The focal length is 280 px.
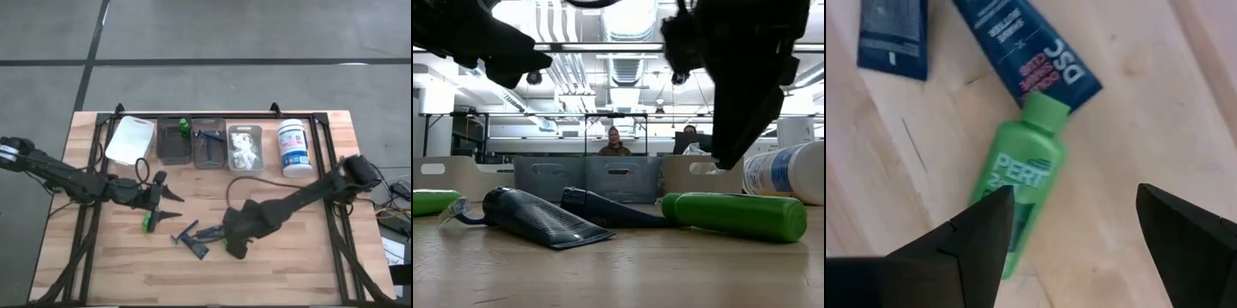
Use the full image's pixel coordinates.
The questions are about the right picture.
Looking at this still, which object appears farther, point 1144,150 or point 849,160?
point 849,160

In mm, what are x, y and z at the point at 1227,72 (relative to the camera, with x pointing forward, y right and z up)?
(140, 105, 44)

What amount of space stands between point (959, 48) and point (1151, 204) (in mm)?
135

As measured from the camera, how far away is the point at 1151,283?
0.156 m

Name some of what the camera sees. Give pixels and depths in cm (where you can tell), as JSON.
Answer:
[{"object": "green Pert bottle", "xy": [1018, 202]}, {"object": "dark blue DSC tube", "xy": [1031, 51], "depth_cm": 14.6}]

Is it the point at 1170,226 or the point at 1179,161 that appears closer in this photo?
the point at 1170,226

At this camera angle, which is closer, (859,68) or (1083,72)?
(1083,72)

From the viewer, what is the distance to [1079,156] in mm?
158

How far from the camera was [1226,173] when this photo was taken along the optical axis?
14.4cm

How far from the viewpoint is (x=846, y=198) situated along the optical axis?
0.185m

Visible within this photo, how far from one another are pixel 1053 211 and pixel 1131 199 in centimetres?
4.6

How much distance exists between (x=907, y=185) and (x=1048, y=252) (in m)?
0.095

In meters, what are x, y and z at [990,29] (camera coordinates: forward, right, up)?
(0.142, -0.020, 0.063)

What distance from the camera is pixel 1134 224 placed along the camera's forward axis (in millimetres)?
155

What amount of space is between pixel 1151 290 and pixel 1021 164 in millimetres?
107

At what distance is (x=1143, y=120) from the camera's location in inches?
5.91

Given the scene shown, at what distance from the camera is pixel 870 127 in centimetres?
17.8

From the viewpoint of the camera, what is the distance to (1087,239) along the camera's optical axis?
0.527 feet
